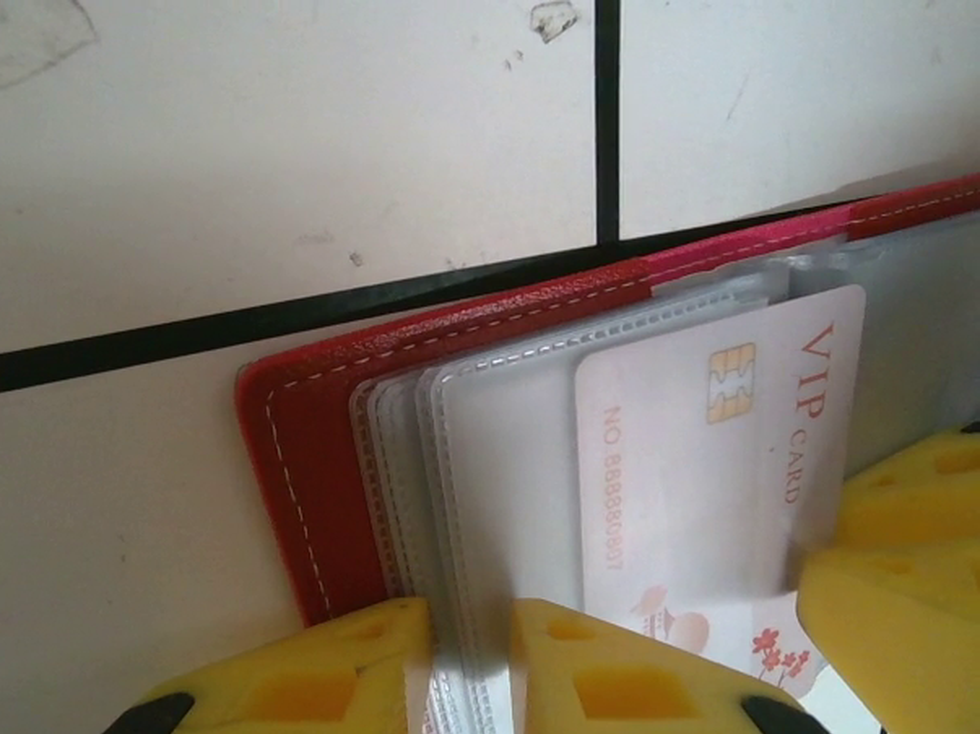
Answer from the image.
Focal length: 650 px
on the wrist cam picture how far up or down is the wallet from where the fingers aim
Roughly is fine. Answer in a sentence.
Offset is 0.04 m up.
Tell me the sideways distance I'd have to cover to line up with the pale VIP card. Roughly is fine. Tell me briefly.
Just about 0.04 m to the right.
